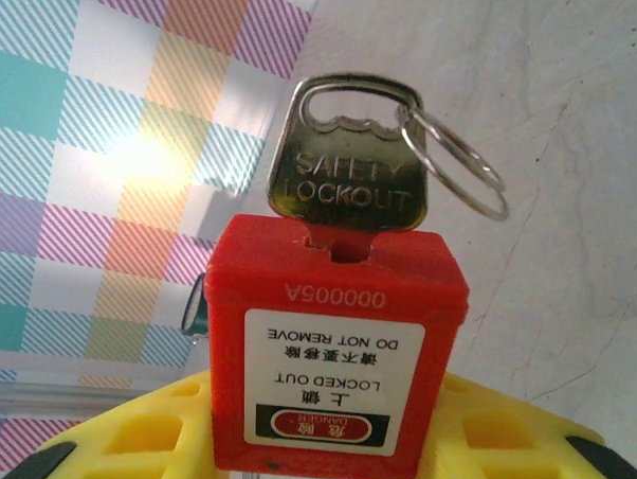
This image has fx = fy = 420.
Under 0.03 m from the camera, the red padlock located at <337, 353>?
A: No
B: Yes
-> A
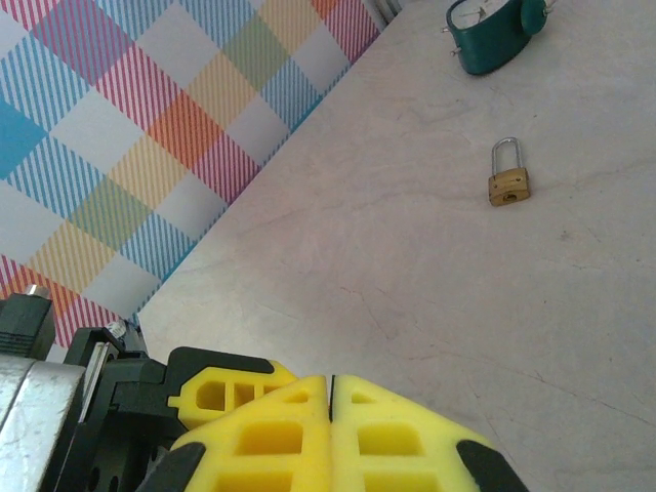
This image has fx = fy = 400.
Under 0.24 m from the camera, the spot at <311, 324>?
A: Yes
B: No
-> B
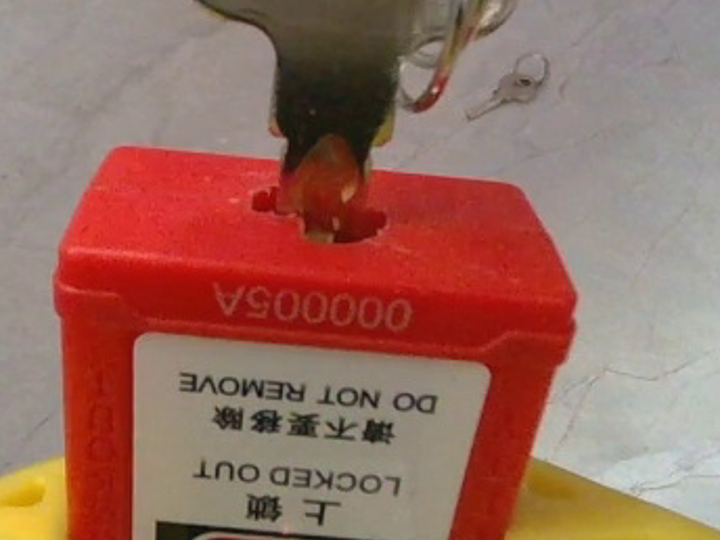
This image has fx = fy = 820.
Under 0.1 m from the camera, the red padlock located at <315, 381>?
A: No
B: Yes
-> B
